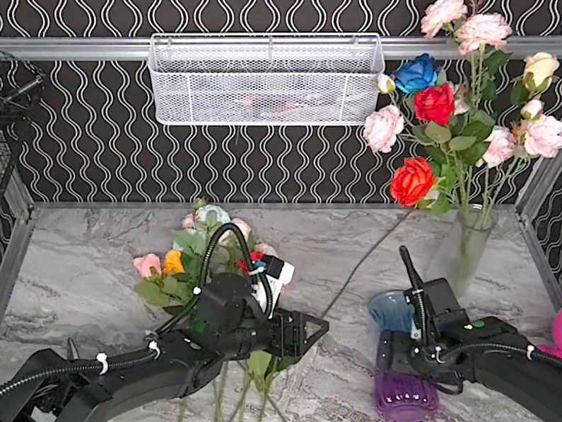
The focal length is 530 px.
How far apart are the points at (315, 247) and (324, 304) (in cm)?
15.2
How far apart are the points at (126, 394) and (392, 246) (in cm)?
76.9
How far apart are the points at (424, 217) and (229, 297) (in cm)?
68.5
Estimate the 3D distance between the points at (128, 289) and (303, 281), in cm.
36.1
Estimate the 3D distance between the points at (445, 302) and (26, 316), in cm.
77.5
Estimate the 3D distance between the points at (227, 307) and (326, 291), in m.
0.425
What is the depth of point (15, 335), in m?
1.012
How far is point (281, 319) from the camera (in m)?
0.759
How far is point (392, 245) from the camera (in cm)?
115.5
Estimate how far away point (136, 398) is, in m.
0.571
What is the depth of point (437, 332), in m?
0.704
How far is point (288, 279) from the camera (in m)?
0.804
